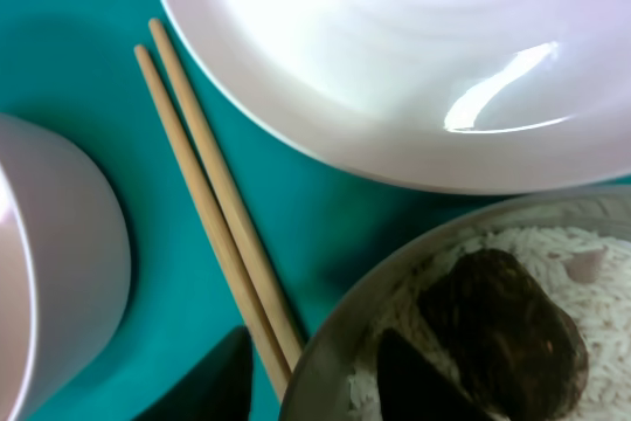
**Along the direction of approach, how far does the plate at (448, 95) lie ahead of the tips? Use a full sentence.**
The plate at (448, 95) lies ahead of the gripper tips, along the gripper axis, by 3.8 centimeters.

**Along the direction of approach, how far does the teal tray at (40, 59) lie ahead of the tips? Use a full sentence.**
The teal tray at (40, 59) lies ahead of the gripper tips, along the gripper axis, by 9.2 centimeters.

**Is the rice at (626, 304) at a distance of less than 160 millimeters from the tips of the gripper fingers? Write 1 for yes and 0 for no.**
1

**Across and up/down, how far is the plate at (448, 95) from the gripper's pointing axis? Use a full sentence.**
It's 3.8 centimeters right and 5.6 centimeters up in the gripper's frame.

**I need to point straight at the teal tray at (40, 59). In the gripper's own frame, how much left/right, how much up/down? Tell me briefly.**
The gripper should go 11.2 centimeters left and 6.3 centimeters up.

